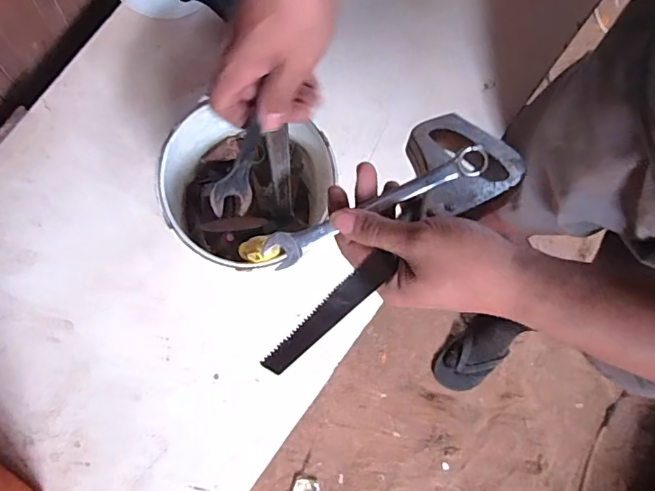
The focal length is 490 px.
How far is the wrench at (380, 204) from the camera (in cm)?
36.3
